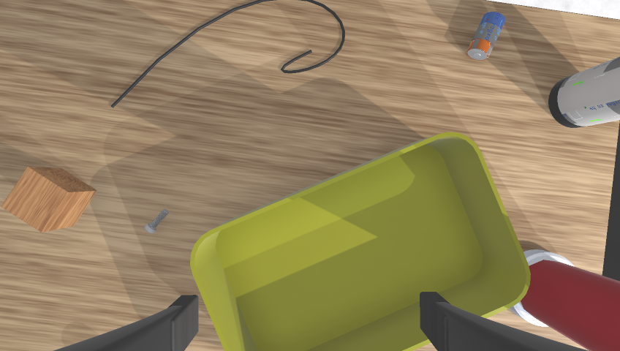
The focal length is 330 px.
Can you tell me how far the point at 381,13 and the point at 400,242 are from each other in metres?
0.288

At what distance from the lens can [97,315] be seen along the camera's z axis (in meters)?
0.404

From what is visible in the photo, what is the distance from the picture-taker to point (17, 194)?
0.353 meters

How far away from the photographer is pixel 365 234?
16.18 inches

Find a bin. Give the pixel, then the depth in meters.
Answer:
[364,254], 0.411 meters

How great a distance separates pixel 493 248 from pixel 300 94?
293mm

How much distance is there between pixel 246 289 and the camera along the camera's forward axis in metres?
0.406

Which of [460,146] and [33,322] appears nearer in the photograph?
[460,146]

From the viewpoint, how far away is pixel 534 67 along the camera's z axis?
0.422m

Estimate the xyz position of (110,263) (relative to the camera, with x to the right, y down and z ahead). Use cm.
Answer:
(-24.4, 10.8, 40.5)

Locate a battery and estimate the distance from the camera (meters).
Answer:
(486, 36), 0.395 meters

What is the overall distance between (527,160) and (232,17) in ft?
1.353

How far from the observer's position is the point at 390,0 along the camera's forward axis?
41.9 cm

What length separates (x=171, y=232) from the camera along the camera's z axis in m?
0.408

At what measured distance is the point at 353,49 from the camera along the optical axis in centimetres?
41.6

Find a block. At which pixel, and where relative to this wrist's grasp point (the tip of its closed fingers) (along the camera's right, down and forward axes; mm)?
[48, 198], offset (-279, -39, 200)

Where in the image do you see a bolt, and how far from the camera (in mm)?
(156, 221), 398 mm

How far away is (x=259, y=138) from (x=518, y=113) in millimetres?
329

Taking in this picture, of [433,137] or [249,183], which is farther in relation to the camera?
[249,183]

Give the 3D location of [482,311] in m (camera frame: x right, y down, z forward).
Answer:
(0.177, 0.139, 0.339)

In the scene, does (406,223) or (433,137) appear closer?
(433,137)
